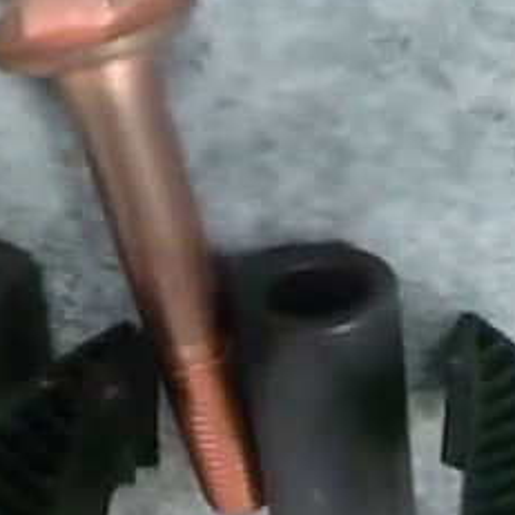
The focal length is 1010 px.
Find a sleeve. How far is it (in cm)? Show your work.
Location: (326, 400)
Opposite edges: (243, 415), (407, 395)
Size in pixels = sqrt((407 - 243)^2 + (415 - 395)^2) = 165 px
Real size ≈ 1.9 cm
Distance = focal length * real size / size in pixels = 1010 * 1.9 / 165 = 11.6 cm
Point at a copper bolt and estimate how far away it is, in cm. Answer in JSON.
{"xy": [148, 179], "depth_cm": 10.8}
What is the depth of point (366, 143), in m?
0.120
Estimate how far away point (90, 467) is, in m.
0.109
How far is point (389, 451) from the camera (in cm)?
11.8
